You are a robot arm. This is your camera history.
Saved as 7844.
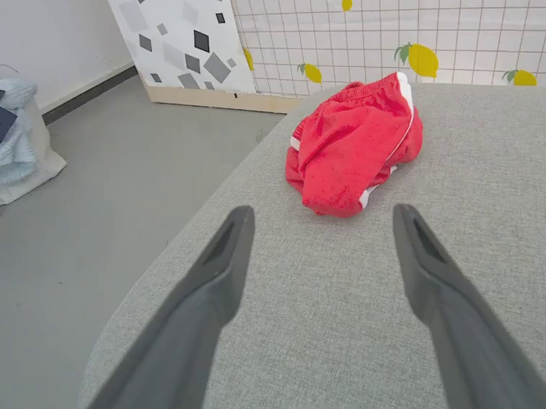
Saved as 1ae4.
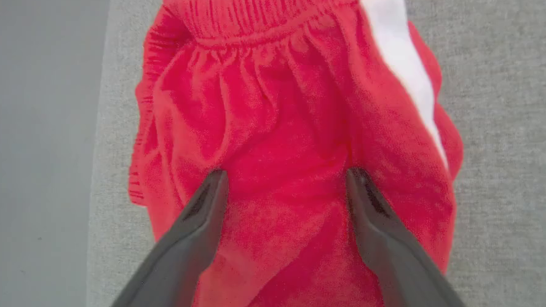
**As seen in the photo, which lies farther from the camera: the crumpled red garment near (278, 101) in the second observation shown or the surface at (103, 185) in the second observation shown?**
The surface at (103, 185) in the second observation shown.

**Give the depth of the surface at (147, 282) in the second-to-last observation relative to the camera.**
334 mm.

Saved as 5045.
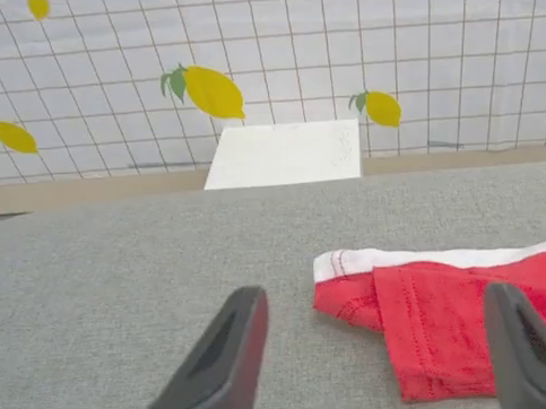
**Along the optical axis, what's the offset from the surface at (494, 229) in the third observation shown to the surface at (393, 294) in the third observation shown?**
-65 mm.

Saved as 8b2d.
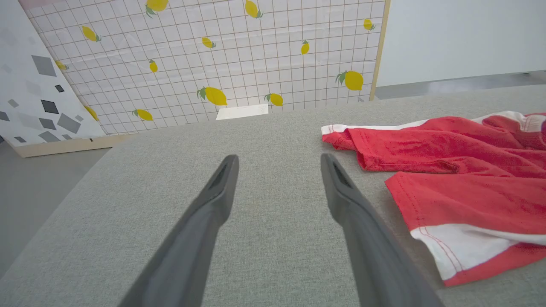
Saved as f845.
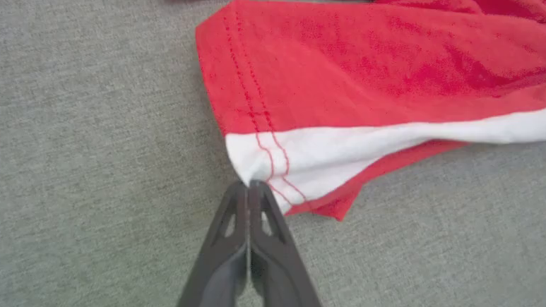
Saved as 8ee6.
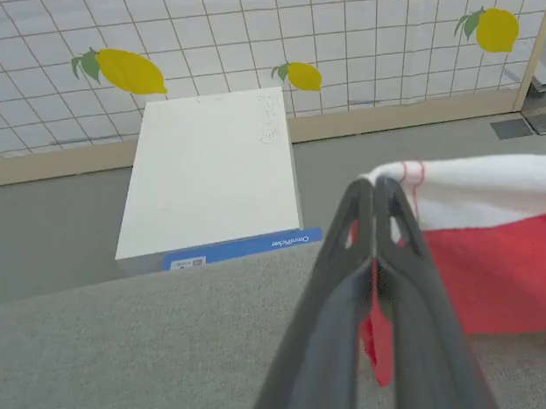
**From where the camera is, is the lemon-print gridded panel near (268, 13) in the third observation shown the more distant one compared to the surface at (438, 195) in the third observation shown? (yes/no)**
Yes.

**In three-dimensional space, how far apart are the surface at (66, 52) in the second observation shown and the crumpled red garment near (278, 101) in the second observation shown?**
841 mm.

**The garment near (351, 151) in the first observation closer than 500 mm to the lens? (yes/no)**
Yes.

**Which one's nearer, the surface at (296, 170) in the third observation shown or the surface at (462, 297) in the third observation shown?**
The surface at (462, 297) in the third observation shown.

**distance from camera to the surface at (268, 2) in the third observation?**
796 mm.

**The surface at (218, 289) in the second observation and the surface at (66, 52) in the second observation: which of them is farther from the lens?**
The surface at (66, 52) in the second observation.

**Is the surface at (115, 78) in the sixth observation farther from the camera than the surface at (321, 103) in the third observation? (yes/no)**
No.

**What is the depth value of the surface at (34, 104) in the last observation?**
717 mm.

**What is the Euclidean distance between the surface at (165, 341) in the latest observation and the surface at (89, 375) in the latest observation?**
40 mm.

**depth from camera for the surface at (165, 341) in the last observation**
257 mm.

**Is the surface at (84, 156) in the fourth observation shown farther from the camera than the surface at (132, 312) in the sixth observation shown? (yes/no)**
Yes.

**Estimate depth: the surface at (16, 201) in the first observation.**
1267 mm.

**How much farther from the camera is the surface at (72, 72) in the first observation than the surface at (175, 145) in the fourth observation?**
1339 mm.

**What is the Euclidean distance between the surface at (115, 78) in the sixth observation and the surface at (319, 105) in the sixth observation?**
323 mm.

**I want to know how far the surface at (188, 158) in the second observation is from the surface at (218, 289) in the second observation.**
49 mm.

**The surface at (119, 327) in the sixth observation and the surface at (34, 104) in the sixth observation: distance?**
570 mm.

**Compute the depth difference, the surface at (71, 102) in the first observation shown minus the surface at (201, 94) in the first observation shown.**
319 mm.

